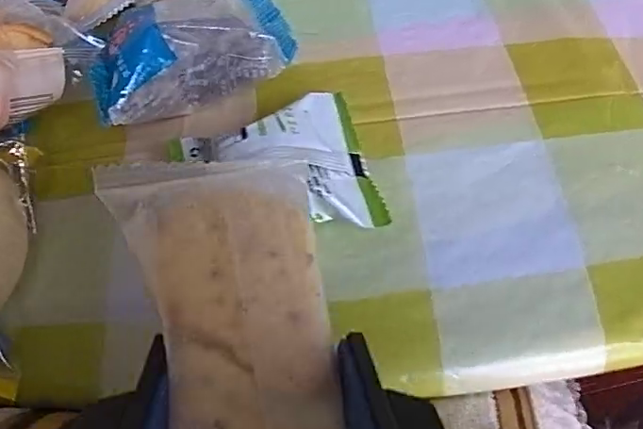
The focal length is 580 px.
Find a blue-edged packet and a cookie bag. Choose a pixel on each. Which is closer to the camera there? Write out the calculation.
Blue-edged packet: at (177, 55), depth ≈ 21.7 cm
Cookie bag: at (219, 238), depth ≈ 12.8 cm
Comparison: 12.8 < 21.7
Answer: cookie bag
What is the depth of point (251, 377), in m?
0.12
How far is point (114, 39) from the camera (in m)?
0.23
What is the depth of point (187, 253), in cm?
12.8
